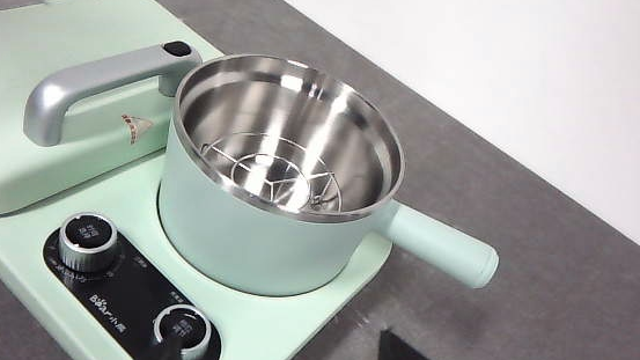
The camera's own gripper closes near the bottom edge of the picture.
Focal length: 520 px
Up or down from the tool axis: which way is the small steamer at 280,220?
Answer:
Down
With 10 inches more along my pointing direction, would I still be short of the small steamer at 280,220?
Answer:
No
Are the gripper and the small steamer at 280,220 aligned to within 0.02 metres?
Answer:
No
